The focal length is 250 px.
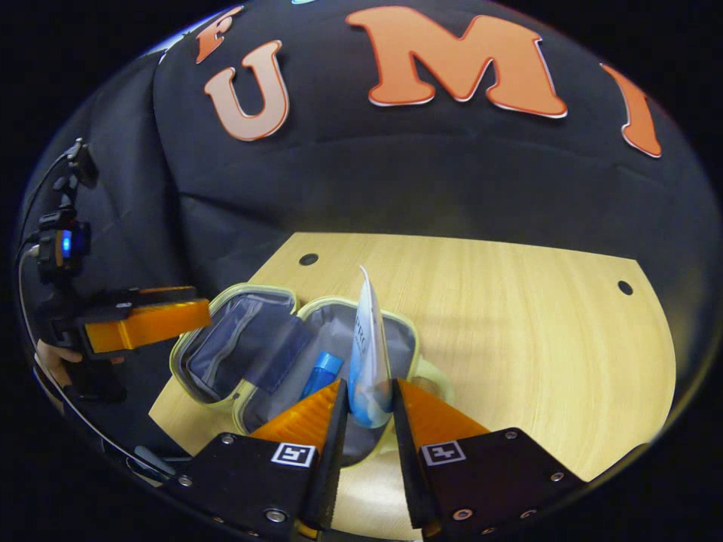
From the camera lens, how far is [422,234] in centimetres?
63.8

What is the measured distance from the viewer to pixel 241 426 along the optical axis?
21.9 centimetres

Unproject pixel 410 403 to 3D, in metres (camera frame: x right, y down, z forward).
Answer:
(0.025, 0.076, 0.105)

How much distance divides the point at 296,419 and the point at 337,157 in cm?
55.0

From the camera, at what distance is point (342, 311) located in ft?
1.411

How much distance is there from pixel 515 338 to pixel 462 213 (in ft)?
1.126

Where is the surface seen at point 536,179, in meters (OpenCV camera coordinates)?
(0.371, -0.226, 0.382)

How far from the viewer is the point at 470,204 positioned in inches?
19.83

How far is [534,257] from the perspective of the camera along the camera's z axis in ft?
1.670

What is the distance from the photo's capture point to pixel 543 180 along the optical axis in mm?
376

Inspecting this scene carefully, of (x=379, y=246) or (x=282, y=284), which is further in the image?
(x=379, y=246)

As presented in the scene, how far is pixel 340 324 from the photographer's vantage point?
1.428 feet

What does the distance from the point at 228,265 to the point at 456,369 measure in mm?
797

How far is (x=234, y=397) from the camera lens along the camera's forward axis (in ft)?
0.863

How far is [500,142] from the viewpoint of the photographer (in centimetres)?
35.3

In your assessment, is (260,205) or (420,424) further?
(260,205)

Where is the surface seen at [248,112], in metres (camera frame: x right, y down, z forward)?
(-0.276, -0.440, 0.419)

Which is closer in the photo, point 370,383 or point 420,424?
point 420,424

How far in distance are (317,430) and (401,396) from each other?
0.052 meters

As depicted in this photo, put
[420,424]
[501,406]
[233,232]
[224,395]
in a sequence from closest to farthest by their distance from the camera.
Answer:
[420,424], [501,406], [224,395], [233,232]

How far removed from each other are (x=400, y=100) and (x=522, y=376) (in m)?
0.595

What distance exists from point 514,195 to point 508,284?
8.94 inches

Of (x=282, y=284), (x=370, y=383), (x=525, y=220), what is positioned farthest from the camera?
(x=282, y=284)
